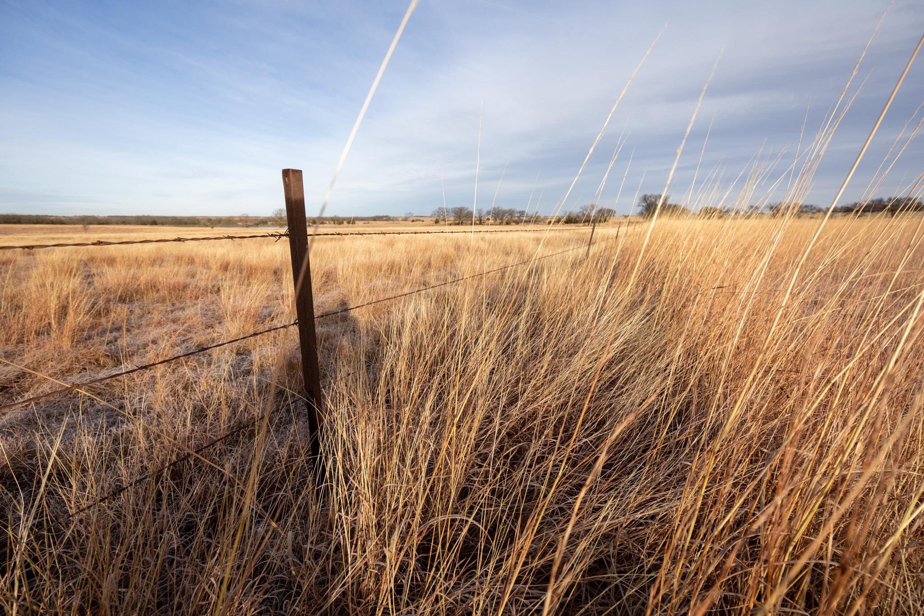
Q1. Width across the wooden fence post located at column 305, row 299, please. [meters]
A1. 0.07

